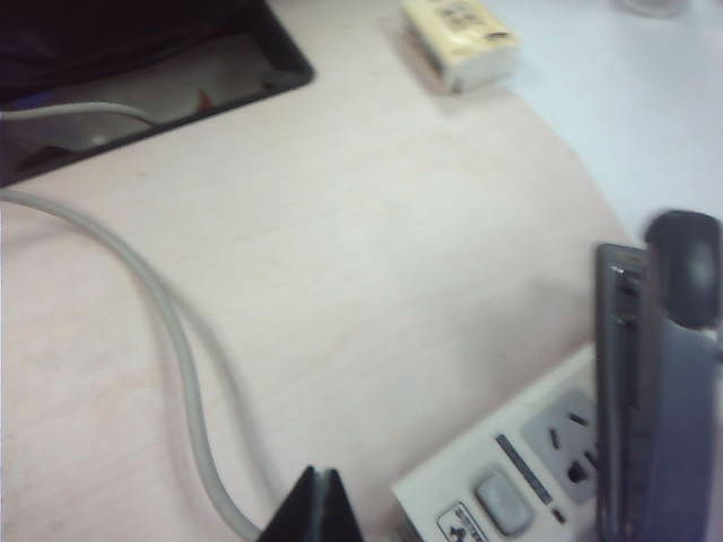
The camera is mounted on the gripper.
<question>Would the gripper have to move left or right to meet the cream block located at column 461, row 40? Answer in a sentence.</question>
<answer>In the photo, the cream block located at column 461, row 40 is found to the right of the gripper.</answer>
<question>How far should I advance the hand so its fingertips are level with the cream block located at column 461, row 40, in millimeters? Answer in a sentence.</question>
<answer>The approach depth from the fingertips to the cream block located at column 461, row 40 is about 309 mm.</answer>
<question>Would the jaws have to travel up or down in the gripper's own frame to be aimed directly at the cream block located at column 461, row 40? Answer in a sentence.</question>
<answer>In gripper coordinates, the vertical direction toward the cream block located at column 461, row 40 is up.</answer>
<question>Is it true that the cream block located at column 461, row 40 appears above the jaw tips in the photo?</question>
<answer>Yes.</answer>
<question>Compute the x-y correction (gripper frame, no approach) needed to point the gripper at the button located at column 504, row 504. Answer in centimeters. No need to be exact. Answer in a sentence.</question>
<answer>To center the button located at column 504, row 504 on the tool axis, the gripper moves 6 cm right and 9 cm down.</answer>
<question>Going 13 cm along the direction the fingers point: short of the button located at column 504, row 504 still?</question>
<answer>No.</answer>
